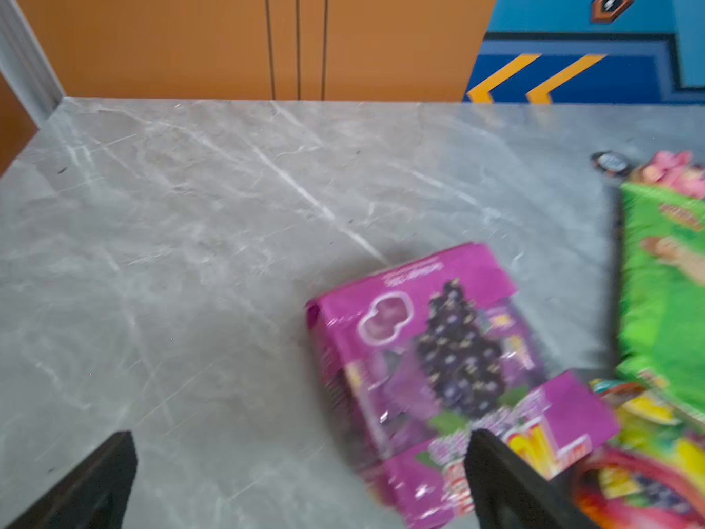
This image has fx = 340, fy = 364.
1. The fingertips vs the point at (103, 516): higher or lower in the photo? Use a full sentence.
In the photo, the fingertips appear higher than the point at (103, 516).
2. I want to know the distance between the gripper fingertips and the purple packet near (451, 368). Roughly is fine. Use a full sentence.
Measured from the fingertips, the purple packet near (451, 368) is 140 millimeters away.
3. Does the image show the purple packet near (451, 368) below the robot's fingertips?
No.
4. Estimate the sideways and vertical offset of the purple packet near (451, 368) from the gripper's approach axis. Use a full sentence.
To line the gripper up with the purple packet near (451, 368) in its own frame, it should move 90 millimeters right and 59 millimeters down.
